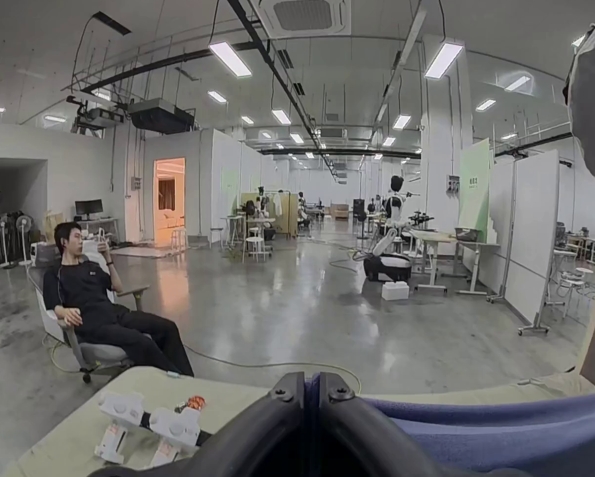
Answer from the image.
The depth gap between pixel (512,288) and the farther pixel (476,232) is two feet.
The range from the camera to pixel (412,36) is twelve feet.
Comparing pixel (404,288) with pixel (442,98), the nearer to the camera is pixel (404,288).
